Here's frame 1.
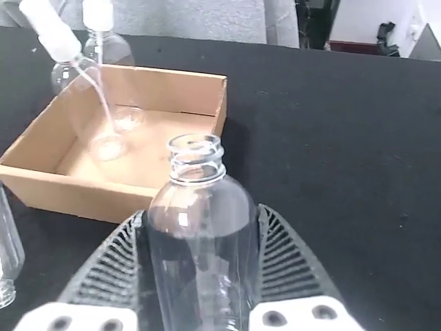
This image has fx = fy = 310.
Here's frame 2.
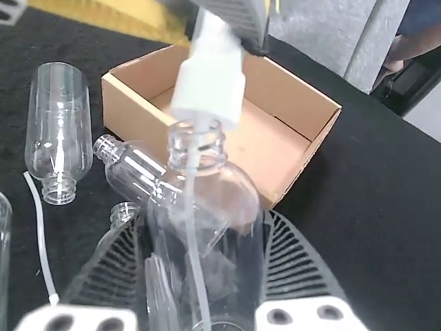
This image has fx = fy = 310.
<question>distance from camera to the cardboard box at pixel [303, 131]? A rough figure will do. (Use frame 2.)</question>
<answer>about 32 cm</answer>
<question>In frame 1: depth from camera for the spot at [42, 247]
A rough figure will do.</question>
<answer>about 25 cm</answer>
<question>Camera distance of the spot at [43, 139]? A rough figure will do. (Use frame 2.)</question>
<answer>about 21 cm</answer>
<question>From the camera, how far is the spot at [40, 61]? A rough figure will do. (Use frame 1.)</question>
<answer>about 42 cm</answer>
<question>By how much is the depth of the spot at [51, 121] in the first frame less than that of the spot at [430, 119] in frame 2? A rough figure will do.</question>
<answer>90 cm</answer>
